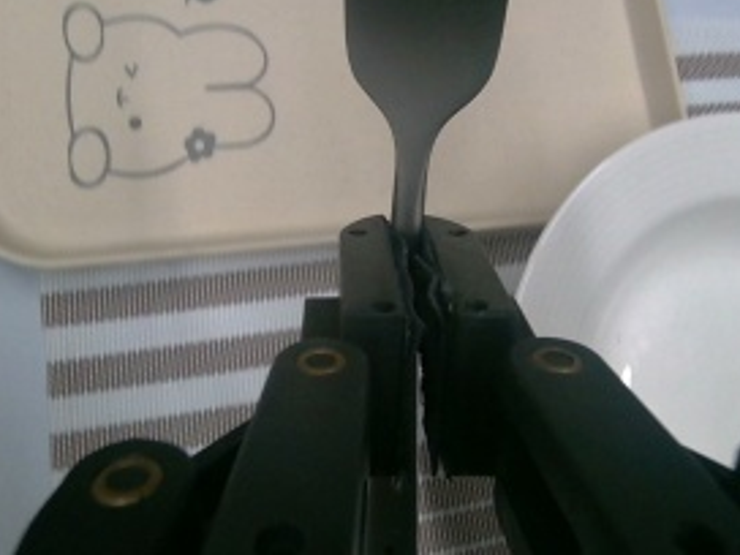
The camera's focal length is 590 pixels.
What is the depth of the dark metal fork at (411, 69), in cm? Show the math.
Physical span: about 2.3 cm
Edge pixels: (352, 69), (493, 69)
Span in pixels = 493 - 352 = 141 px
Distance from the camera = focal length * physical span / span in pixels = 590 * 2.3 / 141 = 9.6 cm
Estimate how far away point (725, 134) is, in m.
0.211
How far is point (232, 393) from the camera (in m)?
0.200
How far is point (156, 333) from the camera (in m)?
0.199
